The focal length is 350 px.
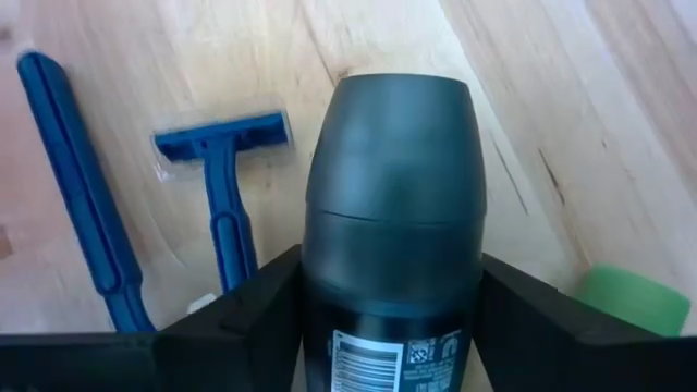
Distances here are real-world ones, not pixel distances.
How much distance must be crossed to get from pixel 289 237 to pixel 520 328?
0.243 feet

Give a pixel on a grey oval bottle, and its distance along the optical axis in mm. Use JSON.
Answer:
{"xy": [393, 218], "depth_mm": 73}

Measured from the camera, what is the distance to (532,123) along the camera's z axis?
124 mm

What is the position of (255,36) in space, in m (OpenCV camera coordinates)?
(-0.035, -0.059, 0.127)

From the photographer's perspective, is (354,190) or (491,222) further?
(491,222)

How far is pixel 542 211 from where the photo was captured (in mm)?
120

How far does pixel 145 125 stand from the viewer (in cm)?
12.3

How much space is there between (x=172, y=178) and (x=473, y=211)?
99mm

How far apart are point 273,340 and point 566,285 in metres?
0.099

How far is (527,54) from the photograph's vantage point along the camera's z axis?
127mm

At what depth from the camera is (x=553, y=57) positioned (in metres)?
0.126

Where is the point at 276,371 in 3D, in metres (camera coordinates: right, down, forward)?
(-0.016, 0.036, 0.074)

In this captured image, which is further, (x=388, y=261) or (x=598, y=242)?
(x=598, y=242)

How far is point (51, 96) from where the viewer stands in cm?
11.6

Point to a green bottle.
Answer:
(631,299)

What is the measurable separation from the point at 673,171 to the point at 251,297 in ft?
0.467

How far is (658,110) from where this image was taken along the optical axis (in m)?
0.122

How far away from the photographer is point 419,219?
73 mm
